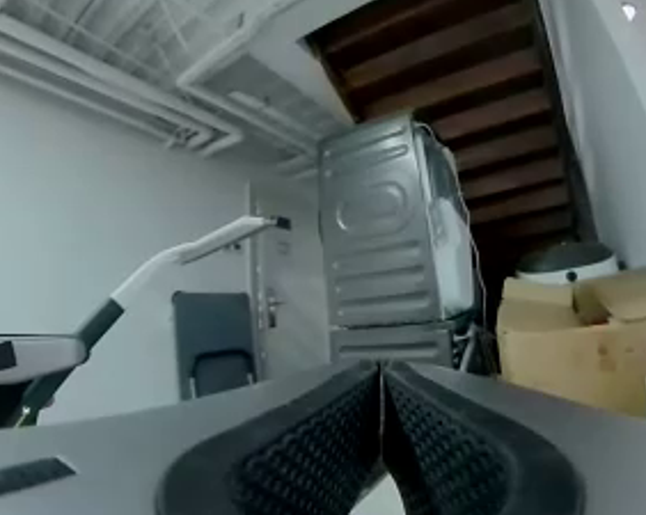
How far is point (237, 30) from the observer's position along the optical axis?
5.006 ft

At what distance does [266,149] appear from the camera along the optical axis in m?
3.142

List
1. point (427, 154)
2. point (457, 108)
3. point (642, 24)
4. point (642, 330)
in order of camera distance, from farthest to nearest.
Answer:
point (642, 24), point (457, 108), point (427, 154), point (642, 330)

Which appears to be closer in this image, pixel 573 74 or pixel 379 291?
pixel 379 291

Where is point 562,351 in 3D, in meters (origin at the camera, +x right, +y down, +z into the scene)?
(0.544, 0.245, 0.694)

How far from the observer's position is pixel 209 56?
64.83 inches

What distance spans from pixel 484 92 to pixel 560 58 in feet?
1.684

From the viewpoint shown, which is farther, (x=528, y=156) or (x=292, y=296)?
(x=292, y=296)

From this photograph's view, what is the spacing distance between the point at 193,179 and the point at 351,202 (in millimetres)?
1690

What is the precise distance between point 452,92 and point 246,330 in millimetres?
2134

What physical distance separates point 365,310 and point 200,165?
196.8cm

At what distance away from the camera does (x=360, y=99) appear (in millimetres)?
2022

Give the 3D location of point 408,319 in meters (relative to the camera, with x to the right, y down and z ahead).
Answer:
(0.301, 0.228, 1.226)

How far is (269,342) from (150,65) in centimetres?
224.9

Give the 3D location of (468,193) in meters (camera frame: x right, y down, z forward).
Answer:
(1.042, -0.444, 2.305)

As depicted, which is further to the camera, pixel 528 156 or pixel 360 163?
pixel 528 156

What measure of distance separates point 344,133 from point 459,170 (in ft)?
3.701

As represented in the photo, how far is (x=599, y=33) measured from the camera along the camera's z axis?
836 millimetres

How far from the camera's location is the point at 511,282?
1221 millimetres

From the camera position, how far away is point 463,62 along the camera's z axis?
165.1 cm

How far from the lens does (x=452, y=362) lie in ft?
3.676

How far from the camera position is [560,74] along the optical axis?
153.6cm

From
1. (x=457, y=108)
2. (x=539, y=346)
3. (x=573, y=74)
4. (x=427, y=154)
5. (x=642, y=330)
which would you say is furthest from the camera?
(x=457, y=108)
